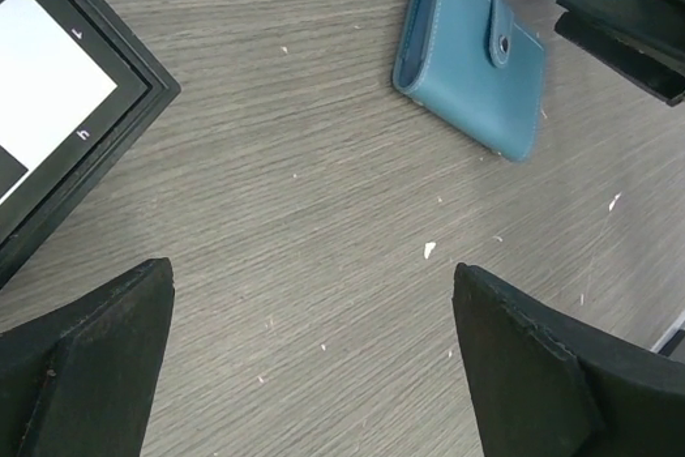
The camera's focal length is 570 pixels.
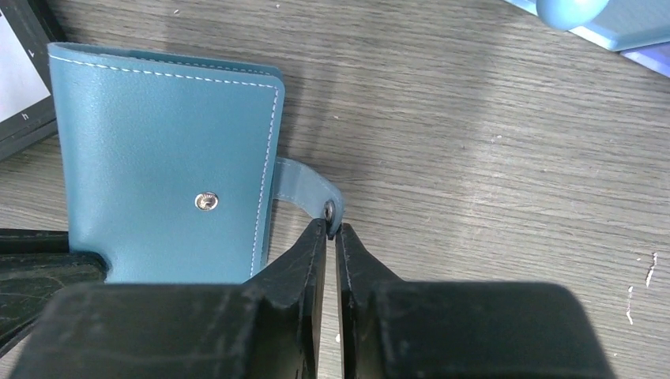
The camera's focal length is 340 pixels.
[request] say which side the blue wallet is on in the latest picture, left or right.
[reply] left
